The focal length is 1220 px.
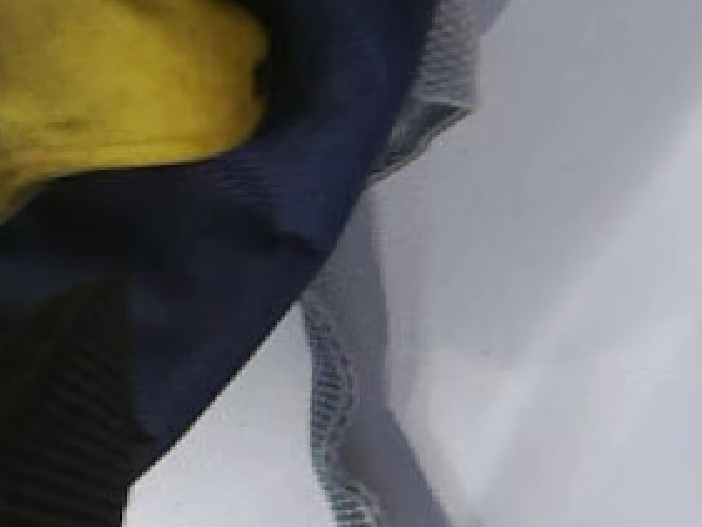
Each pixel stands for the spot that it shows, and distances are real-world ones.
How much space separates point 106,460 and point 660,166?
15.3 cm

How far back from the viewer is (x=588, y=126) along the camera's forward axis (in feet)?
0.797

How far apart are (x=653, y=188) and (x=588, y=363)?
0.129 ft

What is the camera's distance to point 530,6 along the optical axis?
0.791 ft

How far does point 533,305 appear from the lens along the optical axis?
25.6 cm

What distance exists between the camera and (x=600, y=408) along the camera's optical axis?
0.256 meters

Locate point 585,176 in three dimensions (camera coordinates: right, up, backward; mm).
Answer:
(48, 17, -246)

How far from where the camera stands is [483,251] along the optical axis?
0.257 metres

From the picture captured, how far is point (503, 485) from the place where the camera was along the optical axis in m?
0.269

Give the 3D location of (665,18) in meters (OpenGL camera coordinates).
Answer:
(0.061, 0.047, -0.232)

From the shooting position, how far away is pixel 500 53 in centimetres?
24.6

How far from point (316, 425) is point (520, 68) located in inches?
3.61

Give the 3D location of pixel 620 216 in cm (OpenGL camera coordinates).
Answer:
(5.4, 0.9, -24.6)

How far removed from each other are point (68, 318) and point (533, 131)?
0.154 m

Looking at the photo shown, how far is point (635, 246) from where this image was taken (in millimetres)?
246

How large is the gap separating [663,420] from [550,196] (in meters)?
0.050

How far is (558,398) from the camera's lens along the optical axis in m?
0.259
